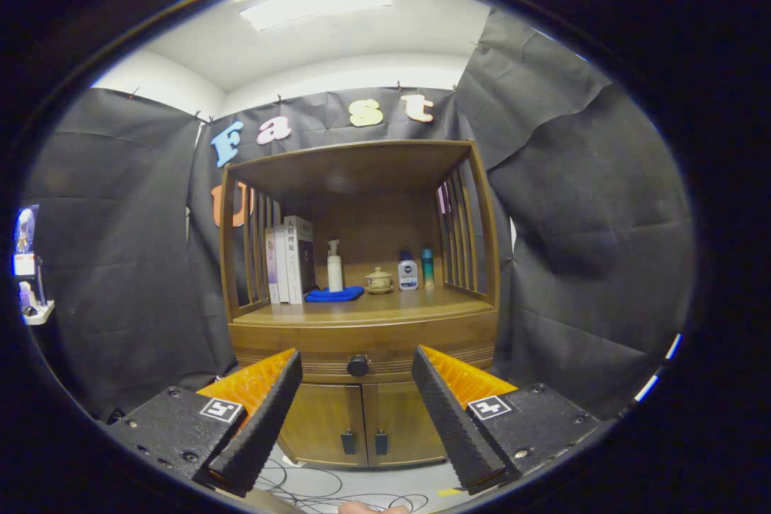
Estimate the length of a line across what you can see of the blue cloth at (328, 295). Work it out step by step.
True span ≈ 16.9 cm
Edges: (305, 298), (363, 292)
Span in pixels = √((363 - 305)² + (298 - 292)²) = 58 px
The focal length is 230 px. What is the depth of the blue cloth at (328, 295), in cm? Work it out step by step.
Depth = focal length × true span / span in pixels = 230 × 16.9 / 58 = 67.0 cm
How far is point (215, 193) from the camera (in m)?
1.06
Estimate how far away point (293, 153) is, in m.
0.44
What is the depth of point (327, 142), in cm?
106.7
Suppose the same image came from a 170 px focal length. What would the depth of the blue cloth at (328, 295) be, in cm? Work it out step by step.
Depth = focal length × true span / span in pixels = 170 × 16.9 / 58 = 49.5 cm
